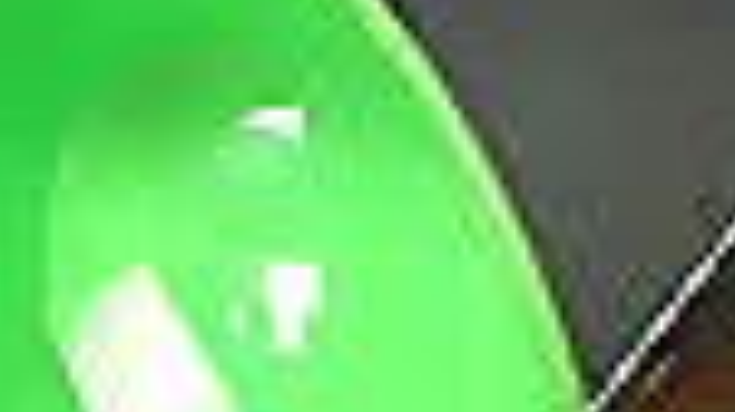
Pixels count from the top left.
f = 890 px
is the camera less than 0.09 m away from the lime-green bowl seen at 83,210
Nope.

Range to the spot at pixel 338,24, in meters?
0.138 m.

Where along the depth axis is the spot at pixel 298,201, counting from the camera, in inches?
6.6 in.

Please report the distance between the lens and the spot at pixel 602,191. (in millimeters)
379 mm.

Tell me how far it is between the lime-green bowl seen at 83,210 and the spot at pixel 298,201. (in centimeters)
5.3 cm.

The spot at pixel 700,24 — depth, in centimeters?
37.6 cm.

